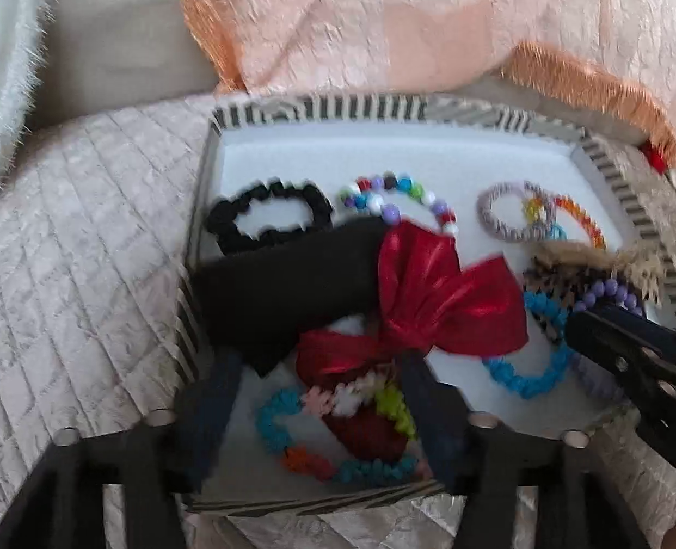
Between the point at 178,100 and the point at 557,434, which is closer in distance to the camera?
the point at 557,434

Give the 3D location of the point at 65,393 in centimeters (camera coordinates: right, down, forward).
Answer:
(-14.6, 6.5, 12.8)

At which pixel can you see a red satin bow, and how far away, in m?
[438,300], 0.137 m

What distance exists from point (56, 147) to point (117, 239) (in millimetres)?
194

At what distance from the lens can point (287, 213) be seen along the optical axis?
191mm

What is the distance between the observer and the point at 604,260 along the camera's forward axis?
6.35 inches

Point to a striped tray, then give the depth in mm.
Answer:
(313, 110), 209 mm

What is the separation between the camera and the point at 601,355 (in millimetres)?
112

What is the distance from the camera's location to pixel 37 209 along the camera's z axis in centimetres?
19.1

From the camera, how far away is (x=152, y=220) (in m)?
0.189

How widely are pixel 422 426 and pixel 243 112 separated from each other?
0.208m

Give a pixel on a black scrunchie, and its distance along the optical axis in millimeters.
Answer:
(269, 216), 190 millimeters

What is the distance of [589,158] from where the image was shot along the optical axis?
0.772 ft

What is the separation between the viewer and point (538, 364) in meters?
0.154

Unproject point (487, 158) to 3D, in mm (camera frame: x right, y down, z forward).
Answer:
(119, -91, 235)

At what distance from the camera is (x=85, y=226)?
0.186m

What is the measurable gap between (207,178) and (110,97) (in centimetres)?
27.5

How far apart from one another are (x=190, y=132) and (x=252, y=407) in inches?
8.79

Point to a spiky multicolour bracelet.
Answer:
(335, 442)

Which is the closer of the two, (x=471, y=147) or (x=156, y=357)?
(x=156, y=357)

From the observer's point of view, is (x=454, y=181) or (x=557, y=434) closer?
(x=557, y=434)
